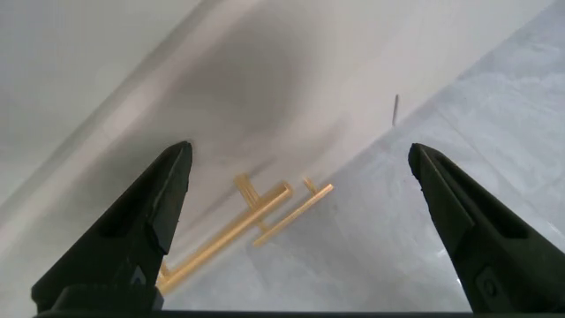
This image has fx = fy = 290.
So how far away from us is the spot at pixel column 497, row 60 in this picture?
56.8 cm.
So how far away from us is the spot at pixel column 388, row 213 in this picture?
60.3 cm.
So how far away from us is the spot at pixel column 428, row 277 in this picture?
57.2 cm.
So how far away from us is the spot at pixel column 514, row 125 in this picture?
54.9 cm.
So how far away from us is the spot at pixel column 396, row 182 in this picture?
60.3 cm.
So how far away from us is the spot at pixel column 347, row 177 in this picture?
63.5 cm.
